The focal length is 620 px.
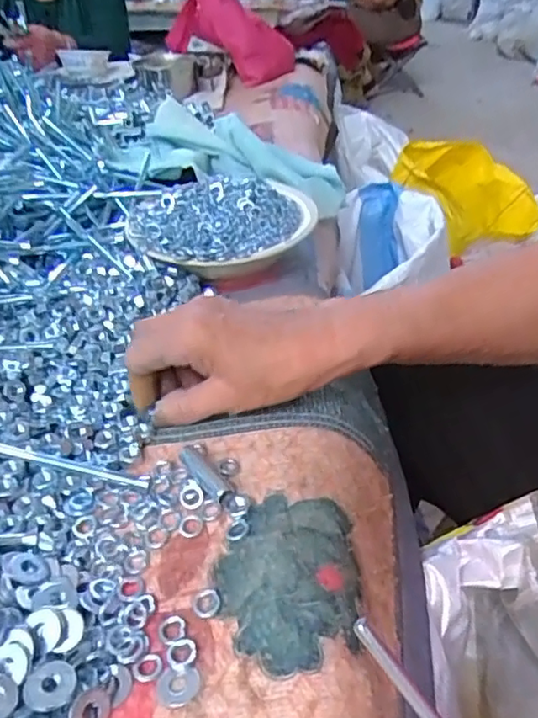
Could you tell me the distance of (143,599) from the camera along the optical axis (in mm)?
302

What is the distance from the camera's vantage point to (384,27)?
101.74 inches

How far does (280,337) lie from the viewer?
14.46 inches

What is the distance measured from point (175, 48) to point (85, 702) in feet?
3.891

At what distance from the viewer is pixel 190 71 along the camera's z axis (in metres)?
1.159

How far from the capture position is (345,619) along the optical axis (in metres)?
0.284

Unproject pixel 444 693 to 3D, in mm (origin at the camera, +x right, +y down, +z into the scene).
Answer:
(97, 184, 333)

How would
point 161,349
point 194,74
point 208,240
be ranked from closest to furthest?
point 161,349
point 208,240
point 194,74

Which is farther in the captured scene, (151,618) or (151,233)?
(151,233)

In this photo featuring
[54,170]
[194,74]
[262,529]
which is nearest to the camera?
[262,529]

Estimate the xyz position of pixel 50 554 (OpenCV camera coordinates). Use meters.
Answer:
(-0.112, 0.101, 0.319)

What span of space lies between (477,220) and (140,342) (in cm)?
104.3

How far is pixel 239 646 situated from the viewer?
27.5 centimetres

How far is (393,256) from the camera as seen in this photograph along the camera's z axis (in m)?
0.955

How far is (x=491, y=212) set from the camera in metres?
1.157

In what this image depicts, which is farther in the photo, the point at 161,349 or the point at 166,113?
the point at 166,113

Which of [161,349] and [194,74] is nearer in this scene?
[161,349]

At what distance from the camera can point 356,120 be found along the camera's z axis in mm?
1393

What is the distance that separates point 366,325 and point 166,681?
216mm

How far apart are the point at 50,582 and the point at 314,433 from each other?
167 mm

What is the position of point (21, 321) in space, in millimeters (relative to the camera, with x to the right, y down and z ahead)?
(-185, -28, 467)

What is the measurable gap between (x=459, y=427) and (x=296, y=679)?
0.278m

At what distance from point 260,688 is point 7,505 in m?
0.176
